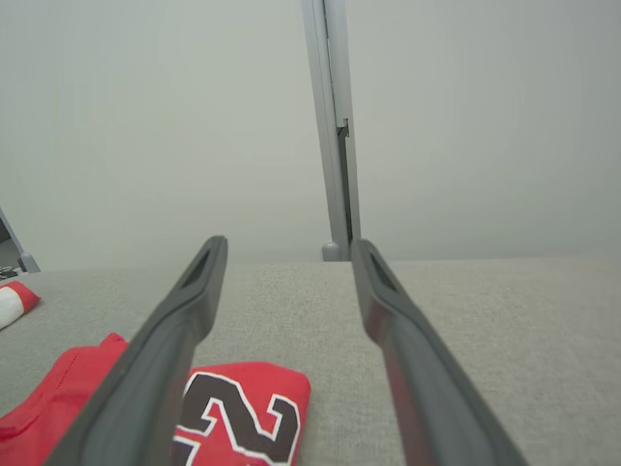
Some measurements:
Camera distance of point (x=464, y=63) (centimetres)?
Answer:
50.6 cm
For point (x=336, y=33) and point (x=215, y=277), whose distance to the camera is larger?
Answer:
point (x=336, y=33)
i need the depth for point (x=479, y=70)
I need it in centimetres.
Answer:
50.6 cm
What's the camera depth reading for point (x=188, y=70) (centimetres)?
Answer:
58.9 cm
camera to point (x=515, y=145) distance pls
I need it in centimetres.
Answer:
54.7 cm
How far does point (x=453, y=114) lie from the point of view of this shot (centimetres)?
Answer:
54.2 cm
